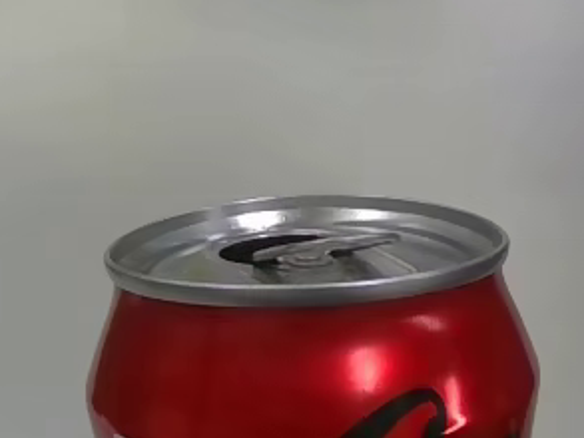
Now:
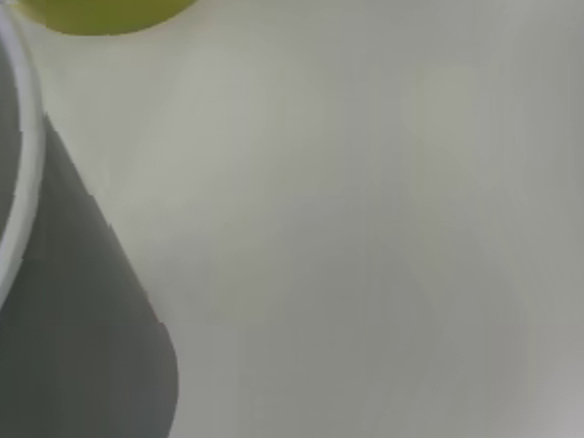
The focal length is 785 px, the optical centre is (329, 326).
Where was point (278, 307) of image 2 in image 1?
[34, 190]
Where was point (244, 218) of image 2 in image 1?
[39, 100]
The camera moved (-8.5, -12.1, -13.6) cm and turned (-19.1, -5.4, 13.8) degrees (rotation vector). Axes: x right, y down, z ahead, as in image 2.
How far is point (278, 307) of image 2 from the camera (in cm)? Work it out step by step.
Match in image 1: (34, 190)
Lens distortion: small
With the camera's turn undone = (34, 190) rotated by (19.1, 5.4, -13.8) degrees = (32, -19)
Disparity in y = -19 − 307 = -326 px
Pixels from centre = -19 − 326 = -345 px
Depth = (focal length × move down − pixels from centre × move ahead) ÷ disparity = (785 × (-12.1) − (-345) × (-13.6)) ÷ (-326) = (-9498.5 − 4692) ÷ (-326) = -14190.5 ÷ (-326) = 43.5 cm
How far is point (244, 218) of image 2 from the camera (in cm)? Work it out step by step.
Match in image 1: (39, 100)
Lens distortion: small
With the camera's turn undone = (39, 100) rotated by (19.1, 5.4, -13.8) degrees = (0, -126)
Disparity in y = -126 − 218 = -344 px
Pixels from centre = -126 − 326 = -452 px
Depth = (focal length × move down − pixels from centre × move ahead) ÷ disparity = (785 × (-12.1) − (-452) × (-13.6)) ÷ (-344) = (-9498.5 − 6147.2) ÷ (-344) = -15645.7 ÷ (-344) = 45.5 cm
